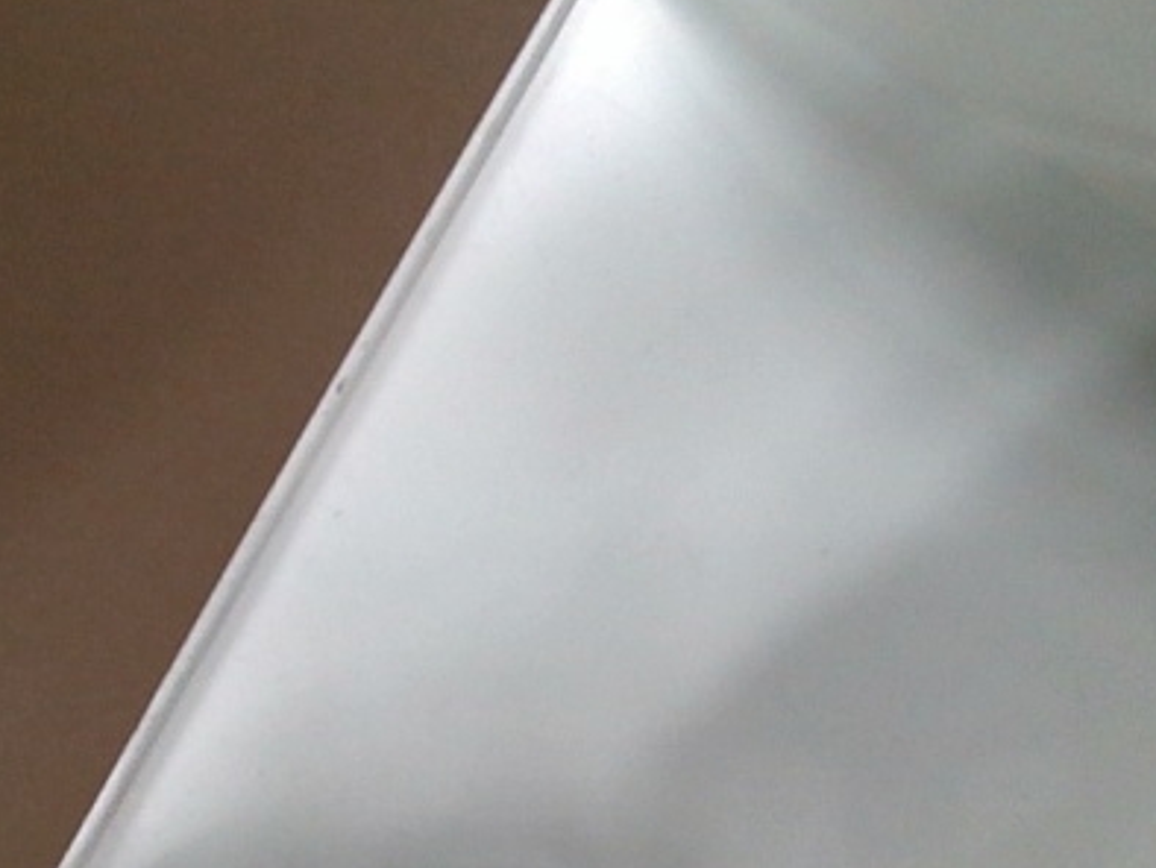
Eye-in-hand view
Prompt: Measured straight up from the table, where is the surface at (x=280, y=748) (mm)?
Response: 15 millimetres

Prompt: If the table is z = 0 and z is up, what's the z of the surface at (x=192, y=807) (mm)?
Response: 15 millimetres

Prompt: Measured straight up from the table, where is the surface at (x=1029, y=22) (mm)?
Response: 34 millimetres

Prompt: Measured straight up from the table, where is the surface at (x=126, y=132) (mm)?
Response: 0 millimetres

